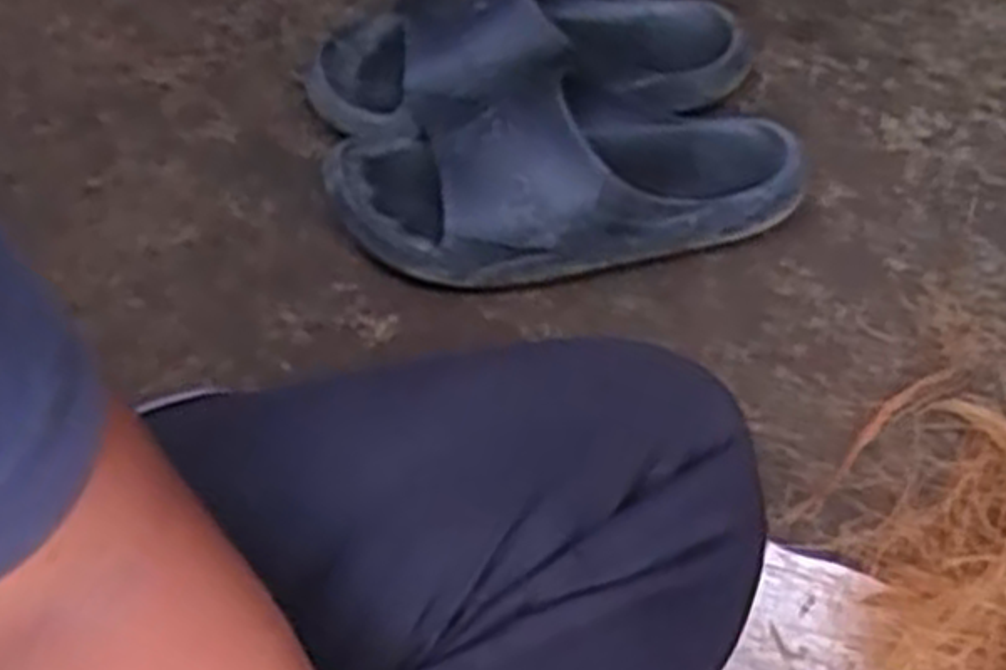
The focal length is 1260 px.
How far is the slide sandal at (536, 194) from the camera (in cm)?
80.0
